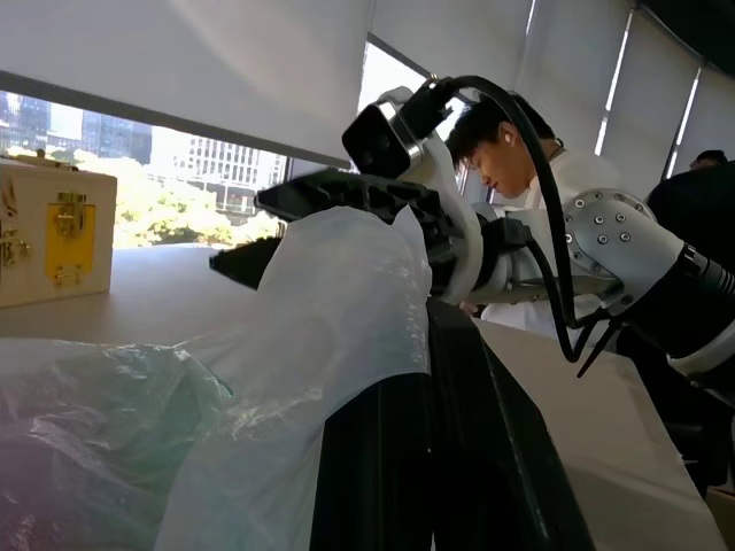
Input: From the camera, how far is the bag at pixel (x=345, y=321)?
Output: 7.8cm
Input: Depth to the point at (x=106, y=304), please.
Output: 47.0cm
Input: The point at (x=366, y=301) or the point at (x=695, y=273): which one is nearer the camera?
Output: the point at (x=366, y=301)
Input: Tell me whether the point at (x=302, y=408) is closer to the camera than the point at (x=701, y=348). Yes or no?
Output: yes
